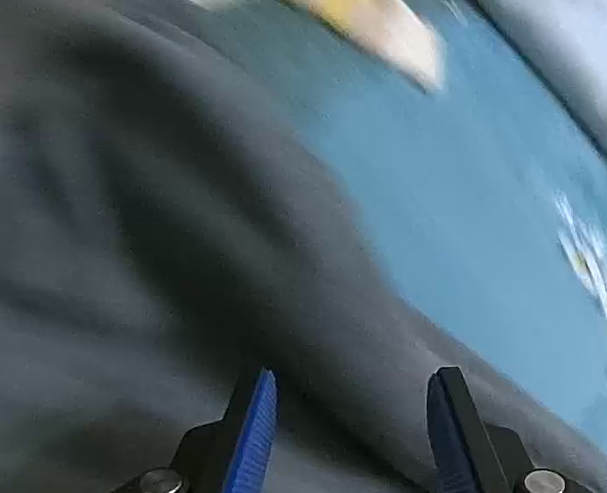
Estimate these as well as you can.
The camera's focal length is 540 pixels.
The estimated distance from the surface at (497, 302) to the surface at (174, 299) is 0.227 metres.
The estimated distance from the surface at (26, 145) to the surface at (301, 457) is 0.146 metres.
The estimated distance from the surface at (408, 119) to the surface at (225, 474) is 0.314 metres.
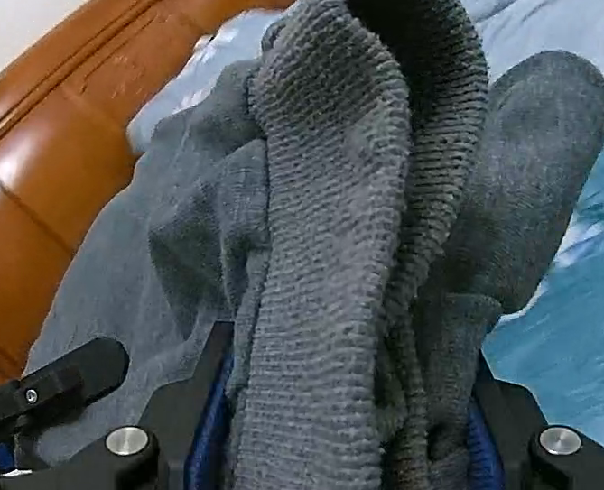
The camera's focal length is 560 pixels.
The estimated distance from the surface at (29, 138) to the surface at (23, 235) is 0.218 metres.
The estimated distance from the surface at (542, 351) to the surface at (507, 323) is 0.061 metres.
The estimated distance from the surface at (209, 488) to the surface at (91, 186) is 1.164 metres.
